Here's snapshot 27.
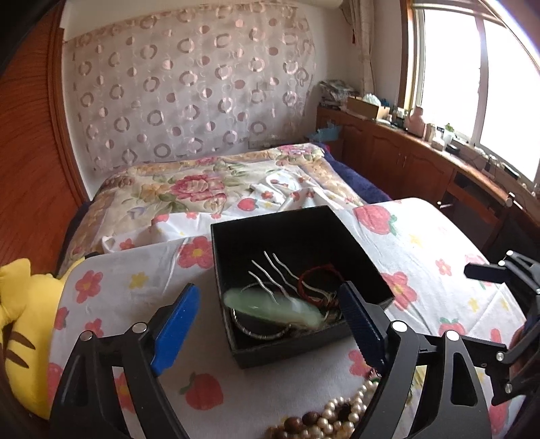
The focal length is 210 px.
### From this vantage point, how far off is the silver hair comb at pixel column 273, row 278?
Around 20.8 cm

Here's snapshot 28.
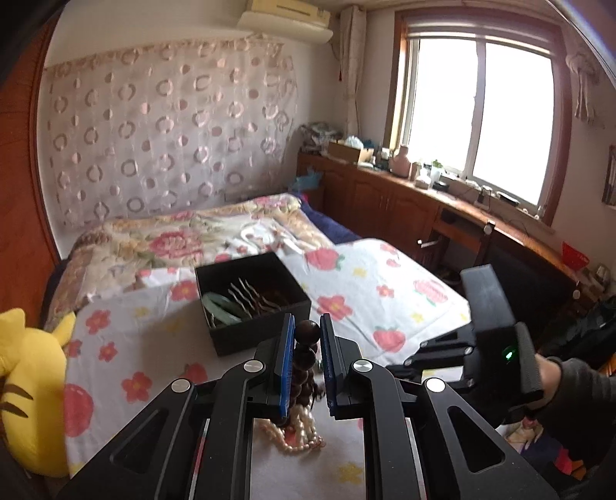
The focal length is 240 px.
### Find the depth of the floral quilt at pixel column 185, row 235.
Around 105.8 cm

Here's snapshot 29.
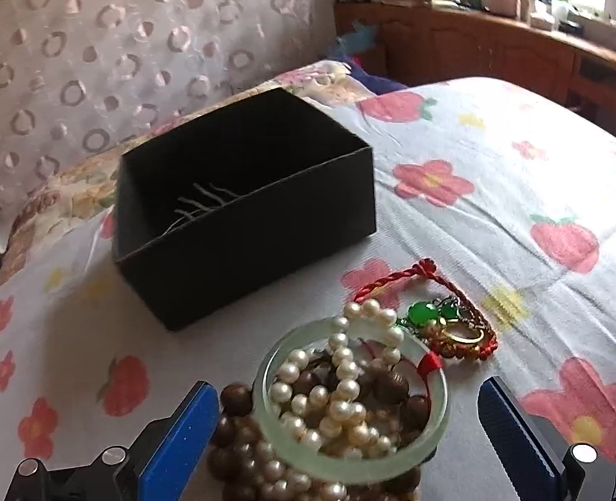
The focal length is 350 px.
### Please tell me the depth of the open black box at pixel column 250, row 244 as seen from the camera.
Around 15.8 cm

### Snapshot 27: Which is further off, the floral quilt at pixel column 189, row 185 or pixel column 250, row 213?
The floral quilt at pixel column 189, row 185

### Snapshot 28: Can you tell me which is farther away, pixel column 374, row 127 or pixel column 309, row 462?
Pixel column 374, row 127

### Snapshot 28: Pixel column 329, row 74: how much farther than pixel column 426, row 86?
Around 46.6 cm

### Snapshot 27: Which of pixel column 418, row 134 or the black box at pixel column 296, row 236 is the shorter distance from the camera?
The black box at pixel column 296, row 236

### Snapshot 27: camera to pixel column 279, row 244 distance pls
Around 22.5 cm

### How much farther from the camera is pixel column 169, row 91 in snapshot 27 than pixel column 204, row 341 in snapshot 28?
103.6 cm

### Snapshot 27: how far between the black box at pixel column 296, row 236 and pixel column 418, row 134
Around 163.3 cm

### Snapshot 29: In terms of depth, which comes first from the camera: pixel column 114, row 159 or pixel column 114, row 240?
Pixel column 114, row 240

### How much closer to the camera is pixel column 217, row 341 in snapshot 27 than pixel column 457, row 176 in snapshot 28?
127.3 cm

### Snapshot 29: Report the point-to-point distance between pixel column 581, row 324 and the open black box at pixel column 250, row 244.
Around 16.8 cm

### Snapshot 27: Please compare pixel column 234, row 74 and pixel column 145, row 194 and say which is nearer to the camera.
Pixel column 145, row 194

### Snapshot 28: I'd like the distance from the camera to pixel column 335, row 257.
Around 48.9 cm

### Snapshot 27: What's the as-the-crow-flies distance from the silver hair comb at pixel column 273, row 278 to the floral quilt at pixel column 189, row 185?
Around 86.1 cm

